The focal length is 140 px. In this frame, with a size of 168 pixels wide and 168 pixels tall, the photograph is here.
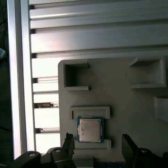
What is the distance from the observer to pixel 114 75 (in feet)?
0.671

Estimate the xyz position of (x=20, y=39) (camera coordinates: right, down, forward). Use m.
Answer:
(-0.102, -0.072, 0.227)

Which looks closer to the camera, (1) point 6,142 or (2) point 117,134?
(2) point 117,134

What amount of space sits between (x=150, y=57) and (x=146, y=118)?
0.091 m

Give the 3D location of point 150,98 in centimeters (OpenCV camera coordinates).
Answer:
(9.8, 2.1, 20.0)

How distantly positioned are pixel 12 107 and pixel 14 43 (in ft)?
0.339

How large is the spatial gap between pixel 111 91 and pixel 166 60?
94mm

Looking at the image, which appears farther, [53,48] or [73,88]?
[53,48]

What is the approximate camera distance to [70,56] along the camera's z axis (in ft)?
0.725

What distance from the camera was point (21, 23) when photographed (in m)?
0.227

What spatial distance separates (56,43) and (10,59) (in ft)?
0.259

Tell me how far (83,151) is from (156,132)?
0.113m

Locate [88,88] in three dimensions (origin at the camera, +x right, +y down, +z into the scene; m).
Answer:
(0.006, 0.006, 0.172)

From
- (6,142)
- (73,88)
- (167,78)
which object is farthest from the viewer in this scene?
(6,142)

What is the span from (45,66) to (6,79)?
104.8 centimetres

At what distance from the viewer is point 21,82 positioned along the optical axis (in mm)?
225

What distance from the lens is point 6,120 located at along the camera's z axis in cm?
110.3

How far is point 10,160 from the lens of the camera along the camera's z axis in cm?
109.3

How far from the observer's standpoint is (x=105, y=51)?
8.49 inches

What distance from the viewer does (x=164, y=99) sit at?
17.4cm

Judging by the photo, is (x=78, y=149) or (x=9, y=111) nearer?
(x=78, y=149)

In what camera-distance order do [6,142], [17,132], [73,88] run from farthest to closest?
1. [6,142]
2. [17,132]
3. [73,88]

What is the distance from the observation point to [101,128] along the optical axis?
0.632ft
